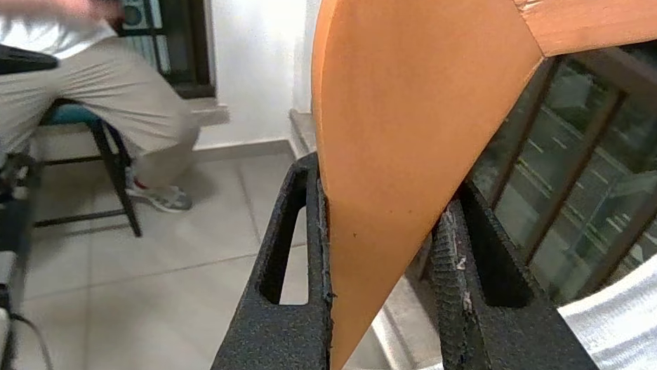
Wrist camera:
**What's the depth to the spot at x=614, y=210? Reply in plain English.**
2.1 ft or so.

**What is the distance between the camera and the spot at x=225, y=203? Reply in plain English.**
That's 6.0 ft.

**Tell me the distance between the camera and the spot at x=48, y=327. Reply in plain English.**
4.6 ft.

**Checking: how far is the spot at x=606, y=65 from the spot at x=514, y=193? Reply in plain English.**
Roughly 1.1 ft.

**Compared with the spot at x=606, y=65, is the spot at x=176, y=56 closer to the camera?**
no

